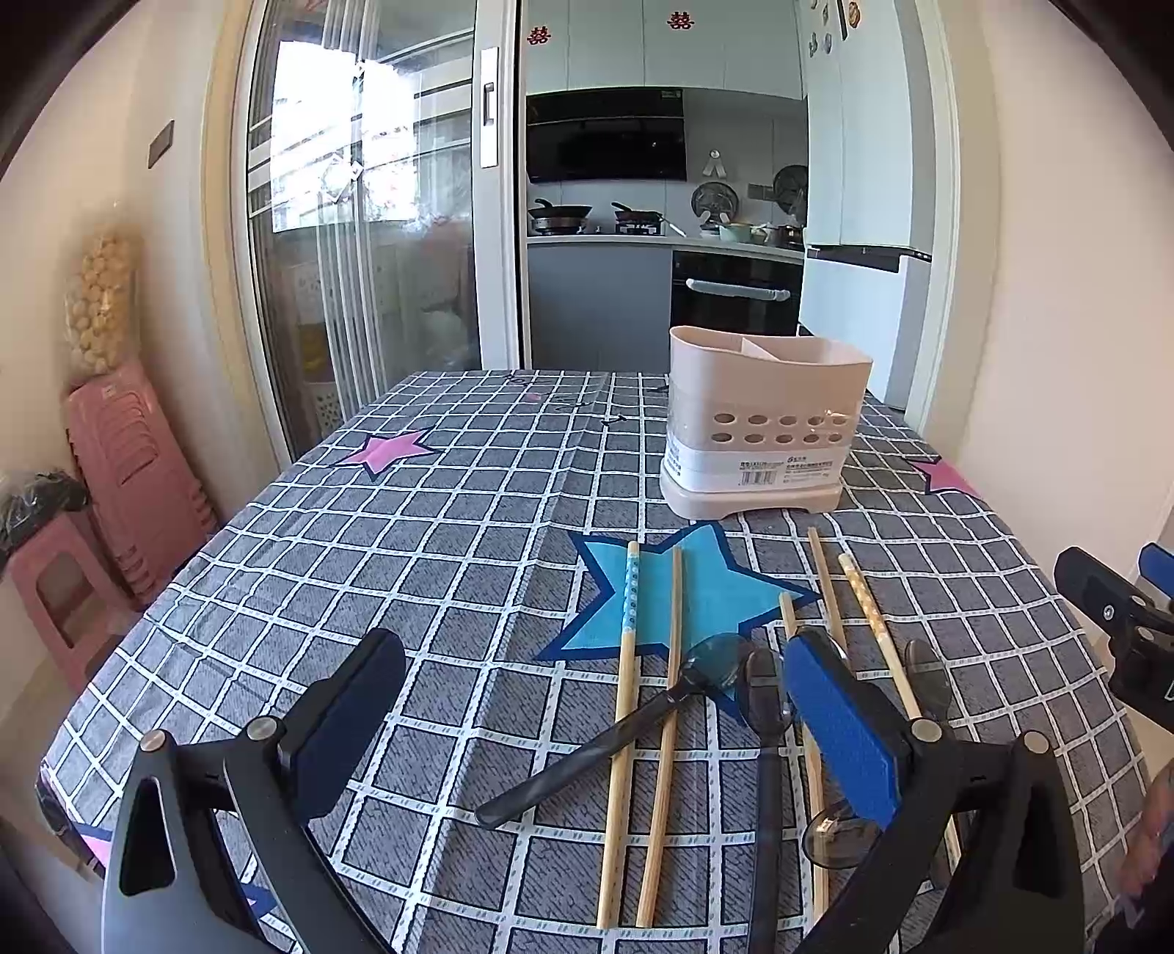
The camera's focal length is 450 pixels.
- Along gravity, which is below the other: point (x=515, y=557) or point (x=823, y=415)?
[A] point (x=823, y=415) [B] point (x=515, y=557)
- B
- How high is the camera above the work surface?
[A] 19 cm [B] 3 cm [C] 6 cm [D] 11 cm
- A
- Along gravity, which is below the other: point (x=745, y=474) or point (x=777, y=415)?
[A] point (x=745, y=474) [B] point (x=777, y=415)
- A
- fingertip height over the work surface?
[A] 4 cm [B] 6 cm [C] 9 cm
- C
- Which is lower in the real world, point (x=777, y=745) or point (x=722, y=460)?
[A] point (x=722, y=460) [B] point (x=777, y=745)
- B
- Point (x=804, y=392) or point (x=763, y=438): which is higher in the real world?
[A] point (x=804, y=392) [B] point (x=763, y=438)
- A
